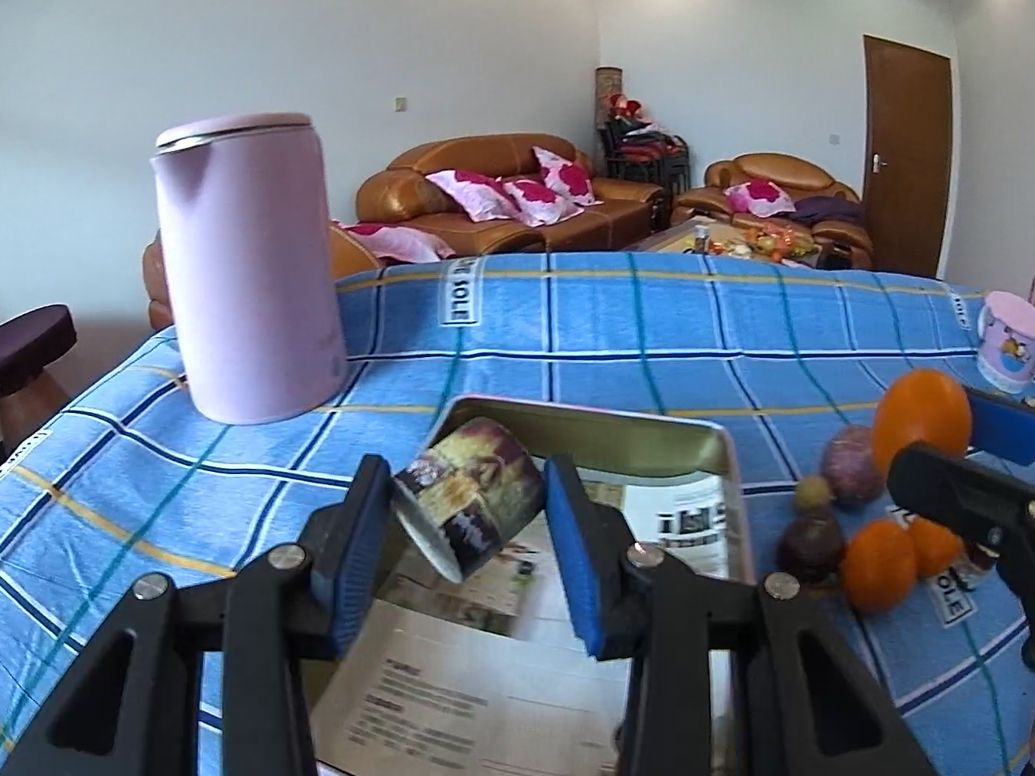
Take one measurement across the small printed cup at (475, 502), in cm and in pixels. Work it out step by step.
Real size ≈ 3.0 cm
Endpoints: (429, 446), (507, 542)
Size in the image = √((507 − 429)² + (542 − 446)²) = 124 px
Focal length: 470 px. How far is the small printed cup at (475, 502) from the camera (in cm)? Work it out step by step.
Distance = focal length × real size / size in the image = 470 × 3.0 / 124 = 11.4 cm
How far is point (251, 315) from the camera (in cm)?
29.4
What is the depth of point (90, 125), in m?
1.298
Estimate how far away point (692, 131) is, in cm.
354.6
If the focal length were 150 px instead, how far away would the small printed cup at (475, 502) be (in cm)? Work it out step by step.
Distance = focal length × real size / size in the image = 150 × 3.0 / 124 = 3.6 cm
